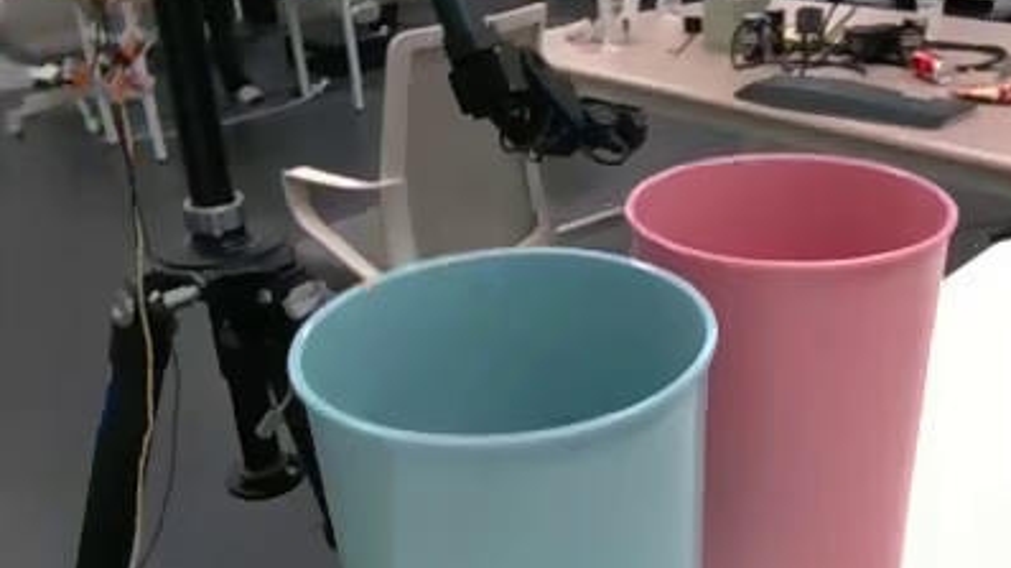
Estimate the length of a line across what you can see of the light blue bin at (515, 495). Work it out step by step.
True size ≈ 13.9 cm
Opposite edges: (342, 557), (699, 557)
Size in pixels = 699 − 342 = 357 px
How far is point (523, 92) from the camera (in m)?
0.70
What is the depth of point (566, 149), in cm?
79.0
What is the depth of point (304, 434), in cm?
83.9
